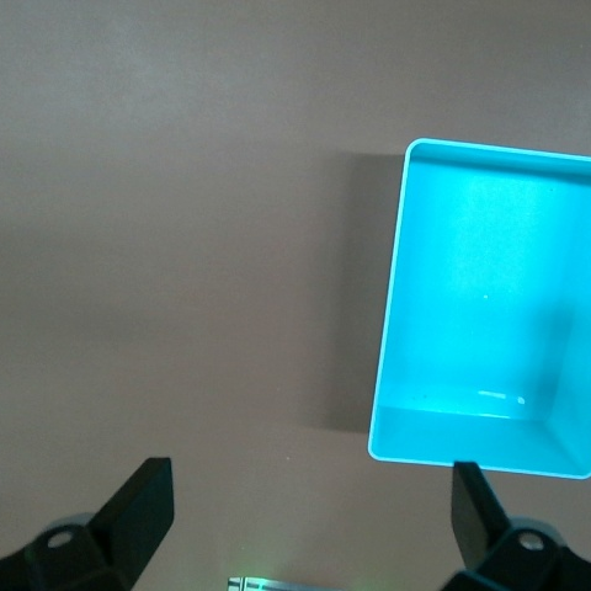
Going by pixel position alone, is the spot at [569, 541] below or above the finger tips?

Below

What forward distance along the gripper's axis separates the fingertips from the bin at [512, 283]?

39 centimetres

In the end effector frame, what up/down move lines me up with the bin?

Up by 3 centimetres

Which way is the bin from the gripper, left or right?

Right

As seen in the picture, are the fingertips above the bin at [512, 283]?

No

